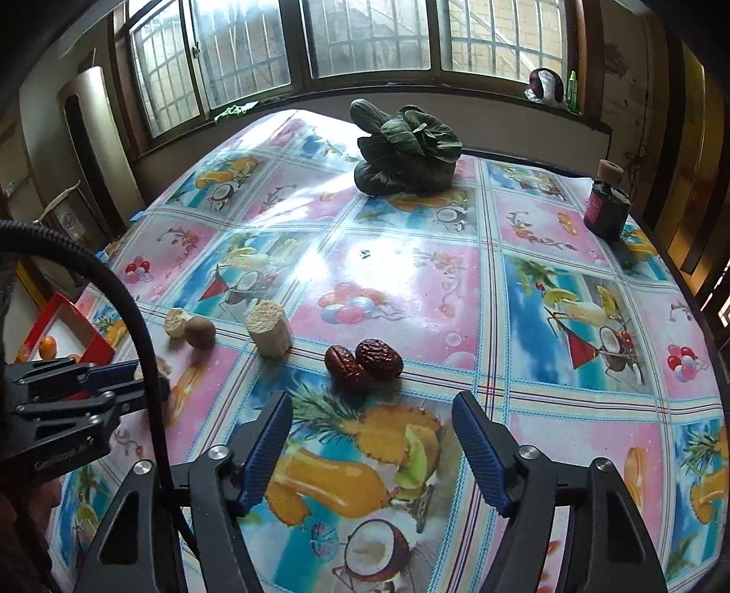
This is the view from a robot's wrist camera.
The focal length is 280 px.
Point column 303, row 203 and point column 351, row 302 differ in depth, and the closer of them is point column 351, row 302.
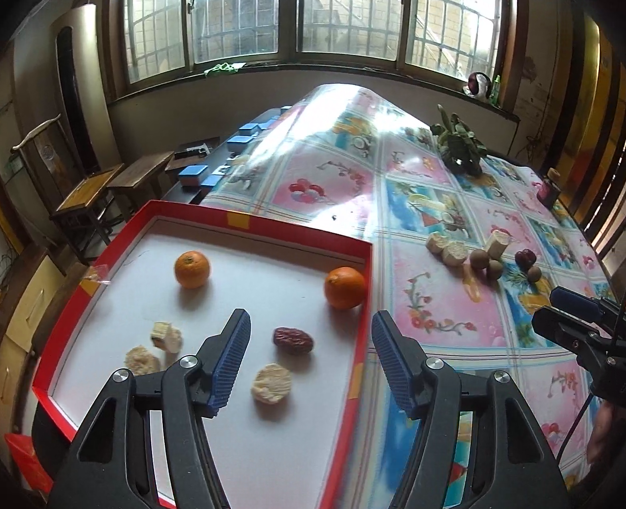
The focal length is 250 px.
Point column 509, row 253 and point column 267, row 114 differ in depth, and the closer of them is point column 509, row 253.
